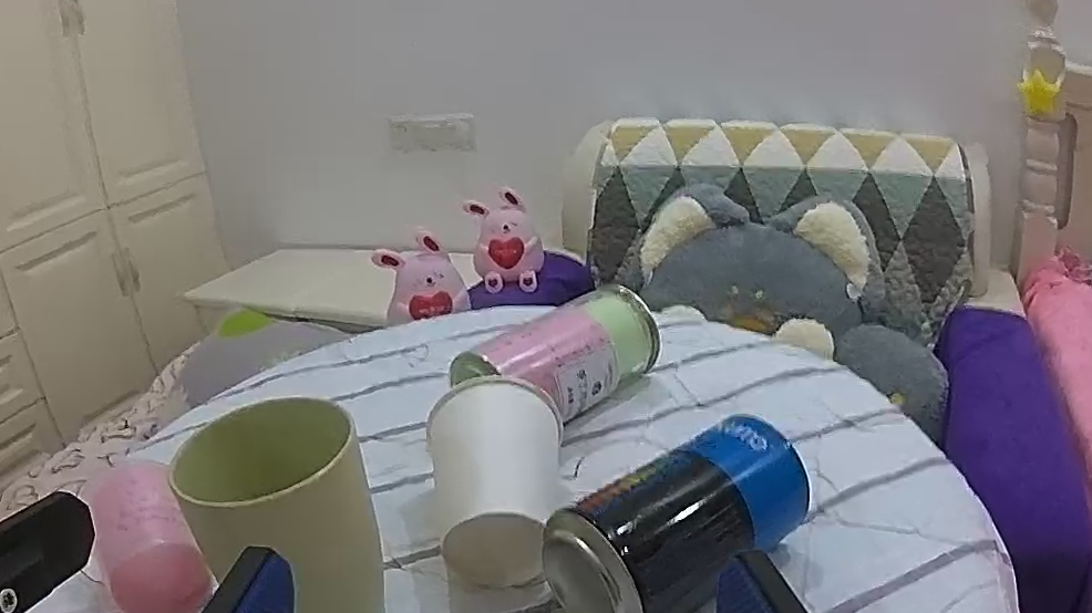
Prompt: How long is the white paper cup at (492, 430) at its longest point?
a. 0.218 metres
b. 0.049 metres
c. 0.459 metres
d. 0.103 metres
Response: d

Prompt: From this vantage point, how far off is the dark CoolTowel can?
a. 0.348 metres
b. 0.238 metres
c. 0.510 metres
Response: b

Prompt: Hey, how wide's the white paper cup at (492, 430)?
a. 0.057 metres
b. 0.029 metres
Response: a

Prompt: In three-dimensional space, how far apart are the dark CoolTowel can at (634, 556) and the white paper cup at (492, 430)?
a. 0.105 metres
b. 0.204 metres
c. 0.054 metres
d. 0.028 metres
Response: a

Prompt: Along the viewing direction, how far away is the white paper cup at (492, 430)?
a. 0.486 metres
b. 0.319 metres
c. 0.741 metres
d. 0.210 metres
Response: b

